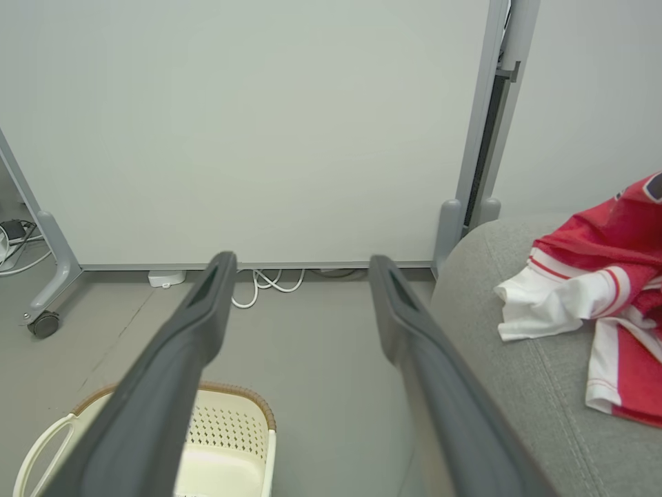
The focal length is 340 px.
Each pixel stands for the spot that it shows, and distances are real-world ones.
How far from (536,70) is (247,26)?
499mm

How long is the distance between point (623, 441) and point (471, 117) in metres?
0.561

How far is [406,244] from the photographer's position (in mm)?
803

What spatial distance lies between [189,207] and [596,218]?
0.710m

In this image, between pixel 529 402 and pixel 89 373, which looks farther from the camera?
pixel 89 373

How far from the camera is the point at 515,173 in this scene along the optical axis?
0.704 meters

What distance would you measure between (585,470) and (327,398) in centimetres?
45.9

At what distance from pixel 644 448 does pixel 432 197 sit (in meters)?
0.571

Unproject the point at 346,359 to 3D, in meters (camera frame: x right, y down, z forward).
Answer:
(0.030, 0.228, 0.693)

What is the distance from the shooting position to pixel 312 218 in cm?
76.1

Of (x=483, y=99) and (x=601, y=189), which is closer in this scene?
(x=483, y=99)

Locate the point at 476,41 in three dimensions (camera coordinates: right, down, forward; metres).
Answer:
(0.241, -0.345, 0.567)

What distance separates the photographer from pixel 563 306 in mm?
287

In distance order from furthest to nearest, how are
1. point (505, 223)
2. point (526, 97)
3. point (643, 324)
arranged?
point (526, 97), point (505, 223), point (643, 324)

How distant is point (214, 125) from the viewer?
0.641 meters

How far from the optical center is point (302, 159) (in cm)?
68.2

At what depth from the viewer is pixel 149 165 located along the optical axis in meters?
0.687

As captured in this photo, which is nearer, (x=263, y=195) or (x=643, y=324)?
(x=643, y=324)

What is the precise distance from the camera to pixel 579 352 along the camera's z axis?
0.276m

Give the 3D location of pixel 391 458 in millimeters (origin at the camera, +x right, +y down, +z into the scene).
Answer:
(95, 334, 538)

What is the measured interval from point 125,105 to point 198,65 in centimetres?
17.3

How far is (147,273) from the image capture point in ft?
3.077

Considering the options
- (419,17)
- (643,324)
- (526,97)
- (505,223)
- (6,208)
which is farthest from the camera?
(6,208)
